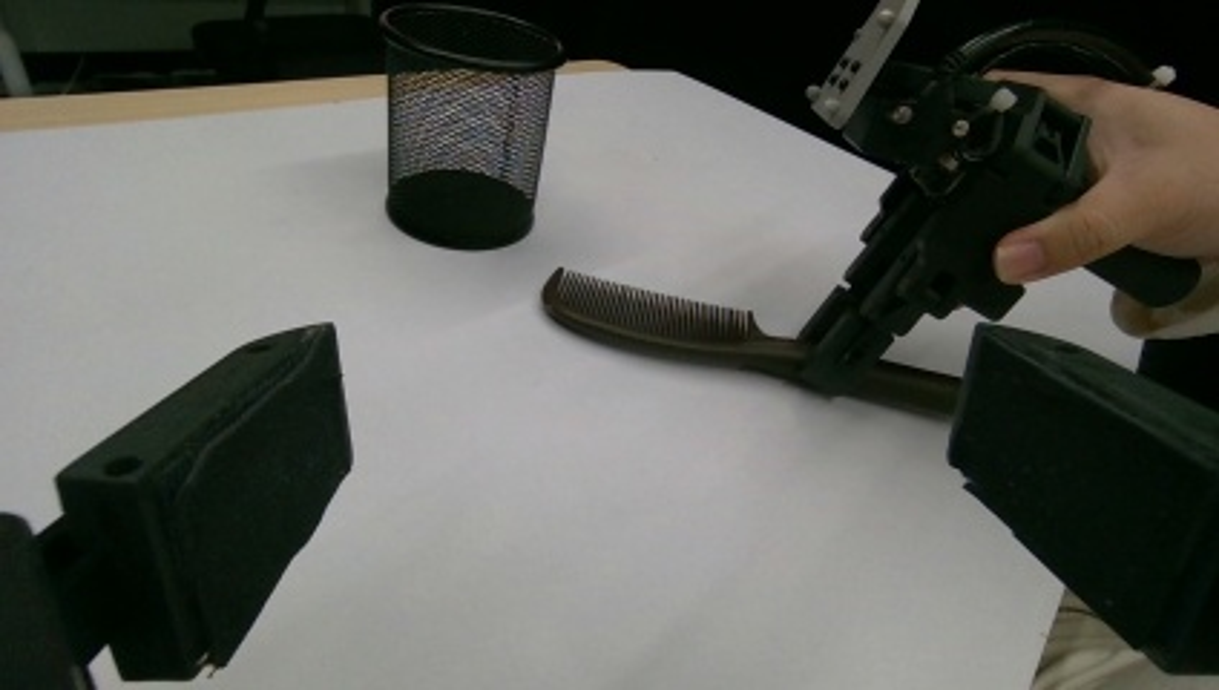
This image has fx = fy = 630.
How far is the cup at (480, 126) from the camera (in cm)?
30.7
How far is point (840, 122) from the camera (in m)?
0.232
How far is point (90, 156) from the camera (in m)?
0.327
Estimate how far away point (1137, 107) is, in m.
0.221
